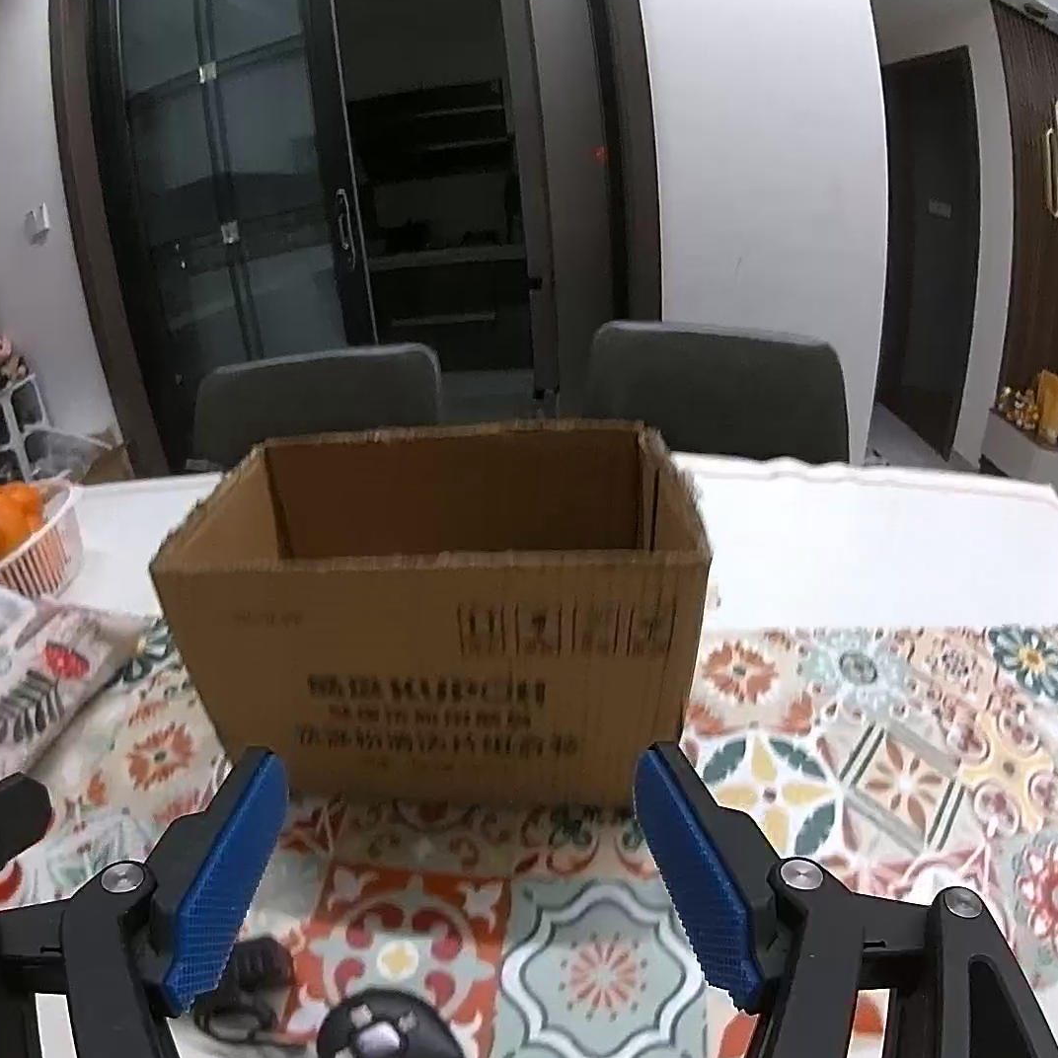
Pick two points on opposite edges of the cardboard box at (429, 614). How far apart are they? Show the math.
Physical size ≈ 20.0 cm
Opposite edges: (426, 799), (433, 428)
Size in pixels = √((433 - 426)² + (799 - 428)²) = 371 px
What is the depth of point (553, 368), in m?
1.605
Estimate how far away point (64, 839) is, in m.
0.293
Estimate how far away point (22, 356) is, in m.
1.495
